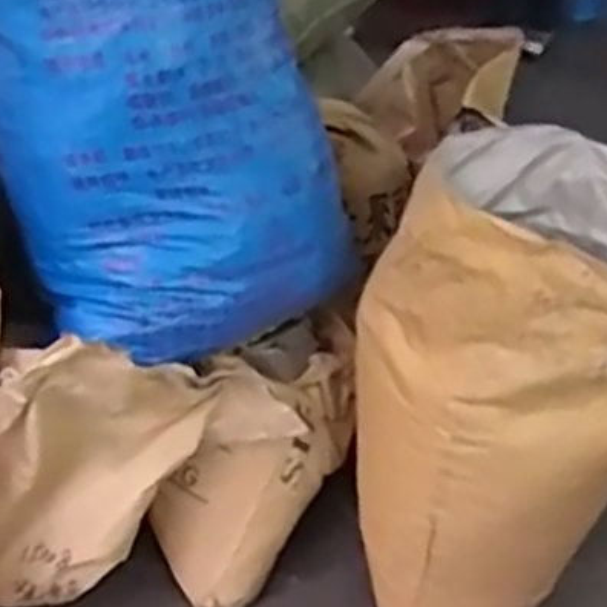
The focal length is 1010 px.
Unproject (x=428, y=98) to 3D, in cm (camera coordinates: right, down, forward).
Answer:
(22.8, -37.8, 185.6)

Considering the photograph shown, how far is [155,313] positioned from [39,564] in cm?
33.0

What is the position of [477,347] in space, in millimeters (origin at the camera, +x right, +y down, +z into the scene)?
(195, 47, 1163)

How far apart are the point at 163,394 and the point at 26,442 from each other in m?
0.17

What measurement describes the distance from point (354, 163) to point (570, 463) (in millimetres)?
550

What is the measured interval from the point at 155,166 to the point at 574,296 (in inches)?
18.46

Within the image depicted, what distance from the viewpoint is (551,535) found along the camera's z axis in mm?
1271

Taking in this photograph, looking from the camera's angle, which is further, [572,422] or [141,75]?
[572,422]

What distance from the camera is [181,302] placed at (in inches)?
46.16

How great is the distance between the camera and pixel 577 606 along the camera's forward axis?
143.0 centimetres

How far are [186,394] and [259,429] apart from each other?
0.12m

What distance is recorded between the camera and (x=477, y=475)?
1218 mm

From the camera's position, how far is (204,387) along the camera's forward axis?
1224mm

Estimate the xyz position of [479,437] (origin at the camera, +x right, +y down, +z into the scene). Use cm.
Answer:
(20.0, 15.1, 119.1)

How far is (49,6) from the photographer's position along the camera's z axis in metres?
1.04

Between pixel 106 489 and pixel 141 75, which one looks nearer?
pixel 141 75

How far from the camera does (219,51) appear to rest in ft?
3.62

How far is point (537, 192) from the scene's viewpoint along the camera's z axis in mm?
1274

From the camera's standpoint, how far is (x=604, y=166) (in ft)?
4.12

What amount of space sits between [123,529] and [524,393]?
49.5 cm
